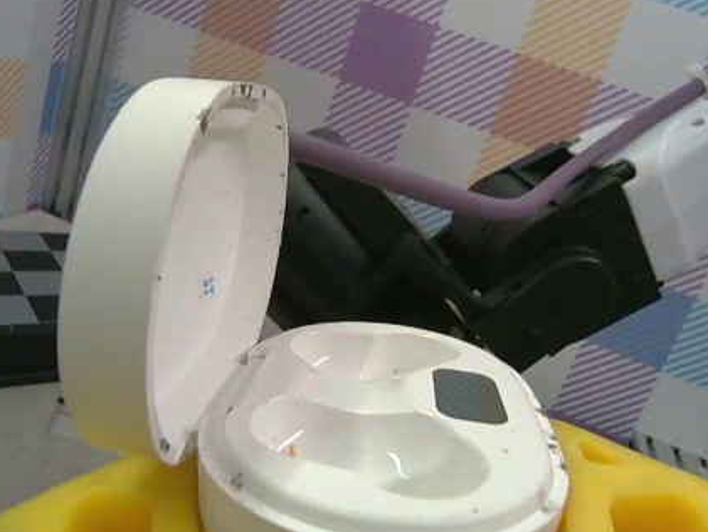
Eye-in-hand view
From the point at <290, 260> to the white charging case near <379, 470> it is 18.6 centimeters.
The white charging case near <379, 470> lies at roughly 6.2 centimeters from the camera.
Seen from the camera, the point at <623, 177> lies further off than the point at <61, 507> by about 17.6 centimeters.
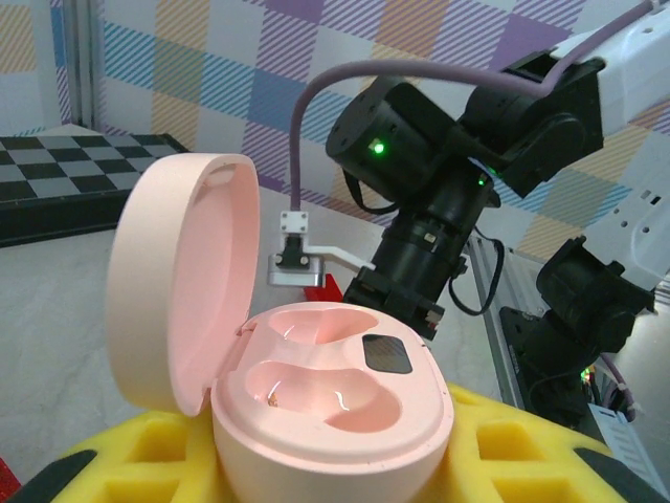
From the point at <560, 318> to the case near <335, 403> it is 42.1 centimeters.
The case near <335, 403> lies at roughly 6.4 centimeters from the camera.
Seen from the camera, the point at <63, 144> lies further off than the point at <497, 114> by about 26.3 centimeters.
